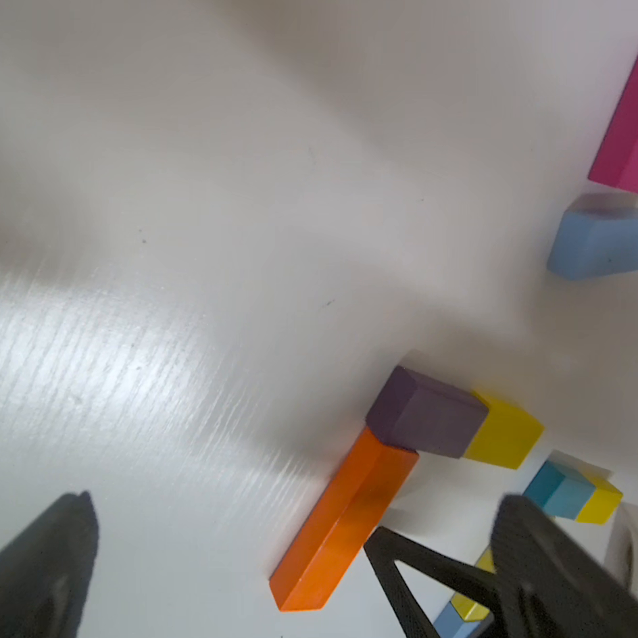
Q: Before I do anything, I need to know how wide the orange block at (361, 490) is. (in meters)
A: 0.030m
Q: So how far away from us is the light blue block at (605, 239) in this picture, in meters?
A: 0.213m
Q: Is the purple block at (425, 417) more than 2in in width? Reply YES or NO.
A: NO
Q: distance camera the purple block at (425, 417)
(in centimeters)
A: 20.1cm
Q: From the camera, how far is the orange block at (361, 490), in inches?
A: 7.9in
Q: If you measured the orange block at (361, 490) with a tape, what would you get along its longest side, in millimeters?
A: 89mm
